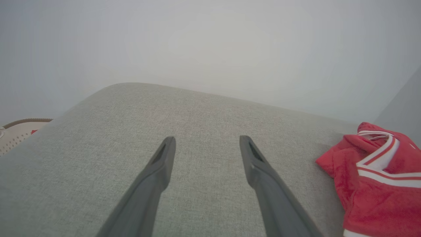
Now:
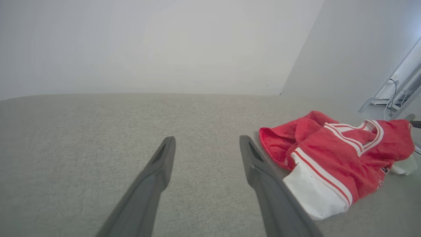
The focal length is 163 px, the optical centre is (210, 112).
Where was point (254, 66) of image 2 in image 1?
[344, 85]
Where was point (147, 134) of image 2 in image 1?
[237, 128]
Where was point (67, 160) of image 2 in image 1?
[175, 132]
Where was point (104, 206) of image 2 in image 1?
[203, 176]
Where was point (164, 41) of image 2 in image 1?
[254, 49]
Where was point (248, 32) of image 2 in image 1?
[346, 48]
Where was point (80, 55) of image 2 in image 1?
[183, 54]
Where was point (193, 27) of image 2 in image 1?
[286, 38]
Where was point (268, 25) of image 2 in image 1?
[372, 43]
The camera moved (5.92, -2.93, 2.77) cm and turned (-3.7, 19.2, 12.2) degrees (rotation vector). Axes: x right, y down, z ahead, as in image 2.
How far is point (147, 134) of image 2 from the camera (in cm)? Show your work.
Match in image 1: (237, 128)
Lens distortion: small
With the camera's turn undone = (237, 128) rotated by (3.7, -19.2, -12.2) degrees = (184, 117)
Shift in x = 184 - 147 = 37 px
Pixels from centre = 184 - 210 = -26 px
Depth = (focal length * move right - pixels from centre * move ahead) / shift = (163 * 5.92 - (-26) * 2.77) / 37 = (964.96 - (-72.02)) / 37 = 1036.98 / 37 = 28.0 cm
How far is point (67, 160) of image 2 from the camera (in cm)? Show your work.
Match in image 1: (175, 132)
Lens distortion: too large to triangulate
Depth: about 22.1 cm
